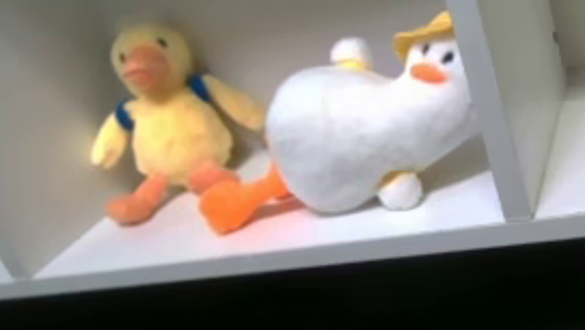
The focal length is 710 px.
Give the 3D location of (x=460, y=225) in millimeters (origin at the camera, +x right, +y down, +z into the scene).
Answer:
(78, 28, 319)

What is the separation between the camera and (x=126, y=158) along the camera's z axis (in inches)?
21.29

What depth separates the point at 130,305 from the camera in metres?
0.58

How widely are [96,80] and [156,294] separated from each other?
17.1cm

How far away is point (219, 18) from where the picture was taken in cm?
51.8

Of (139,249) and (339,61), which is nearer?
(339,61)

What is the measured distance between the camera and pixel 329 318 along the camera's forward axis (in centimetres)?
45.9

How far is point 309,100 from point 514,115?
0.354 ft

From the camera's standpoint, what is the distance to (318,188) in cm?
37.4

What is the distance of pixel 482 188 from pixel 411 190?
3.6 centimetres

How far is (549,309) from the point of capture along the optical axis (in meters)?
0.38

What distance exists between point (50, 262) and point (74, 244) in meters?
0.02

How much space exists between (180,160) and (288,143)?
0.14 meters

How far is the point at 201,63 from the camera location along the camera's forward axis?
54.0 cm

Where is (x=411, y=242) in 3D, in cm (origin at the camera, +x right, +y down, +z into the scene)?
(5.7, 3.7, 33.4)

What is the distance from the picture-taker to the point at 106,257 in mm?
452

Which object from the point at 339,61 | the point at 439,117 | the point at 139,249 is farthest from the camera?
the point at 139,249

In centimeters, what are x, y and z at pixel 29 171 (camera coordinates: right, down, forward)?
(-16.3, 0.6, 48.4)

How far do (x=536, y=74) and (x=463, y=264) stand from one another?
0.15 metres

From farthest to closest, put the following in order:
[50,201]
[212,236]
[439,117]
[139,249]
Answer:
[50,201] > [139,249] > [212,236] > [439,117]

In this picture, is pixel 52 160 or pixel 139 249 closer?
pixel 139 249

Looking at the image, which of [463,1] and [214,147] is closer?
[463,1]

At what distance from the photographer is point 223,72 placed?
53.6 centimetres
